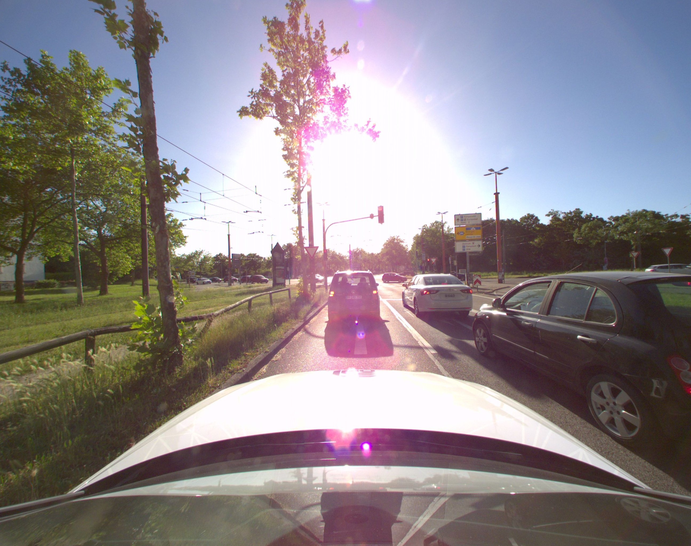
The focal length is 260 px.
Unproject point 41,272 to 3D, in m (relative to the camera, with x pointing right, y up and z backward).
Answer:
(-47.75, -0.18, -39.93)

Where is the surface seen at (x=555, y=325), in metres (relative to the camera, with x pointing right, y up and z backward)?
(2.39, -0.62, -3.01)

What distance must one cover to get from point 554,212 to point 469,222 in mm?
57840

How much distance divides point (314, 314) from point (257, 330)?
3087mm

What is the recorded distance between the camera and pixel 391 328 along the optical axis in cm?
709

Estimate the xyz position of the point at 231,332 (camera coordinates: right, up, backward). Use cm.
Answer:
(-248, -126, -538)

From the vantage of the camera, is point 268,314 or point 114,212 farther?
point 114,212

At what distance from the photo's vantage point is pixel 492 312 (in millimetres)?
4391

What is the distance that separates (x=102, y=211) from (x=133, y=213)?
30.3 ft

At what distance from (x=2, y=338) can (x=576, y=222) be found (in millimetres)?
85394

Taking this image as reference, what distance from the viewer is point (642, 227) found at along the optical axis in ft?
104

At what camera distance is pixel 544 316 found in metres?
3.27

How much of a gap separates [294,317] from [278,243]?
2447 cm

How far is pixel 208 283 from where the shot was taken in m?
65.6

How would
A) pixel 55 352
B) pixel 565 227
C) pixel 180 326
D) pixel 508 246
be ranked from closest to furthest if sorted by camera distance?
pixel 180 326
pixel 55 352
pixel 508 246
pixel 565 227

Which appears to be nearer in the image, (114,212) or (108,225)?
(114,212)

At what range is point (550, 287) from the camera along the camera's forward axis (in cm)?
332

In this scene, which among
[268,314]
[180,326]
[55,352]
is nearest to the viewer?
[180,326]

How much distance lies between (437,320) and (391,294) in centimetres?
986

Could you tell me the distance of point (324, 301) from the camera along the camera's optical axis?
41.9ft

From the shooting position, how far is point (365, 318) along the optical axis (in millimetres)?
8310

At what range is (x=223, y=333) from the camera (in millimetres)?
5102
